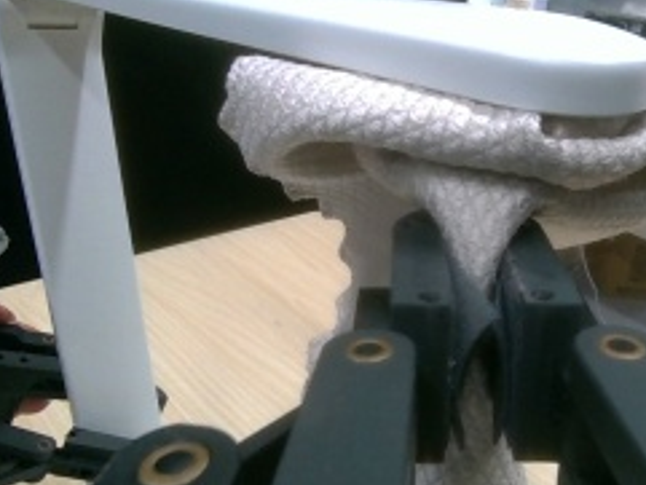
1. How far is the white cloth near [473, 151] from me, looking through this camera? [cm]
8.5 centimeters.
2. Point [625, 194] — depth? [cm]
8.9 centimeters.
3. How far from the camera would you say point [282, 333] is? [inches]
21.5 inches.
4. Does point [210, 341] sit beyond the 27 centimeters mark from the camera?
Yes.
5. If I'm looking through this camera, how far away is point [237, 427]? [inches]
17.3 inches.
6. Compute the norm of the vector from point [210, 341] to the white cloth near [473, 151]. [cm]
46.9 centimeters.
